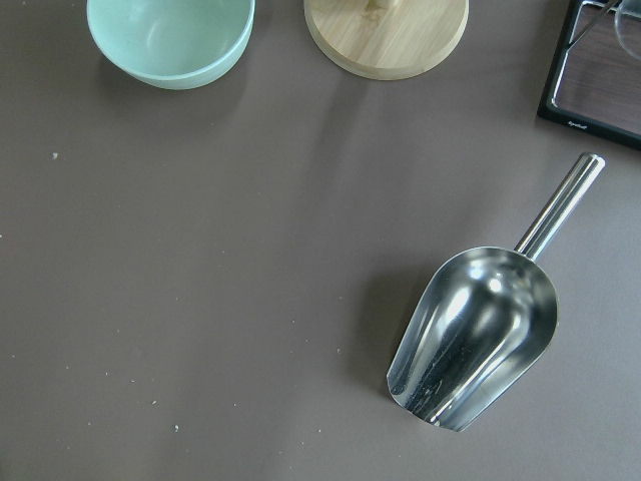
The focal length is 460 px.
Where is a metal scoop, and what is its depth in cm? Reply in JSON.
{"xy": [484, 320], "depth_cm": 36.7}
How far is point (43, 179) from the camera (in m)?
0.40
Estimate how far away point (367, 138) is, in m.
0.41
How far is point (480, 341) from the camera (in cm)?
36.2
